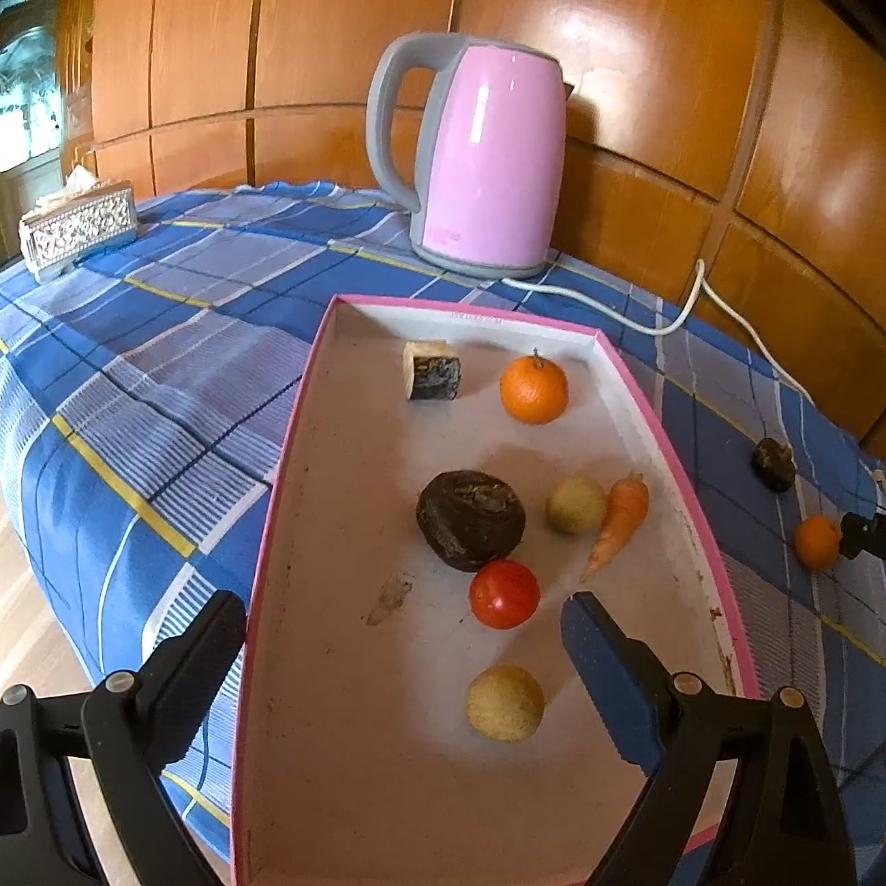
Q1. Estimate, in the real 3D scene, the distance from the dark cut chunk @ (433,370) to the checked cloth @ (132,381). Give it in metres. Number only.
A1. 0.193

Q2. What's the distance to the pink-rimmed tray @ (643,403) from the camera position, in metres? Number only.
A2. 0.213

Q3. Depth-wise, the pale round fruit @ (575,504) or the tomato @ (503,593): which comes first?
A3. tomato

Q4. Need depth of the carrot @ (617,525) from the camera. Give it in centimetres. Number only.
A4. 17.1

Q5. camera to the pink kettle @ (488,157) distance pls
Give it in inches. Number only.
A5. 10.9

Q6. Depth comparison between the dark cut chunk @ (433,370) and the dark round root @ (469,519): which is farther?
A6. dark cut chunk

